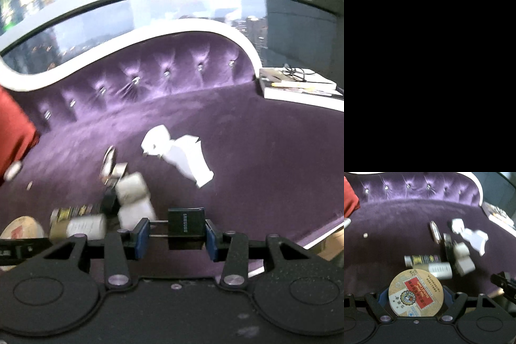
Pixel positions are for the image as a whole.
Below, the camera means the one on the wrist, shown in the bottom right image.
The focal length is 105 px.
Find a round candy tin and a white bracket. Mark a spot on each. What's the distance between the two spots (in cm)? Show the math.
Round candy tin: pixel (415, 292), depth ≈ 12.1 cm
White bracket: pixel (476, 240), depth ≈ 26.4 cm
Gap in the image plane ≈ 19.8 cm
Depth gap = 26.4 − 12.1 = 14.3 cm
Total distance = √(gap in the image plane² + depth gap²) = √(19.8² + 14.3²) = 24.4 cm
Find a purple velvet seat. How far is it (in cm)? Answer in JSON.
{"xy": [401, 218], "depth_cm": 31.3}
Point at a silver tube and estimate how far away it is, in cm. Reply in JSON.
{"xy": [435, 231], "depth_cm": 27.1}
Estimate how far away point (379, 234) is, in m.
0.27
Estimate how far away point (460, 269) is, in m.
0.22
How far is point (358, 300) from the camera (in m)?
0.08
